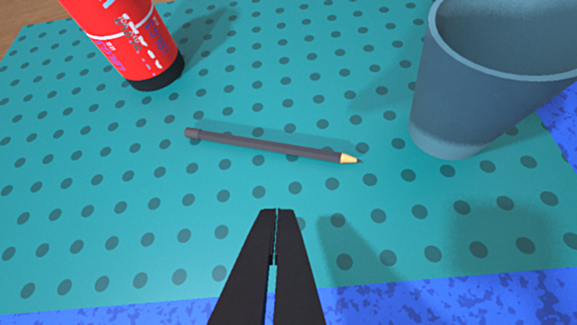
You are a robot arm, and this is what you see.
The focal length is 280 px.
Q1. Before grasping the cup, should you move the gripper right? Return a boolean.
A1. true

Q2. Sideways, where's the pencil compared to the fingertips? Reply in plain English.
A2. Maybe 0.009 m left.

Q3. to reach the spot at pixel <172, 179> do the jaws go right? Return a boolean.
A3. false

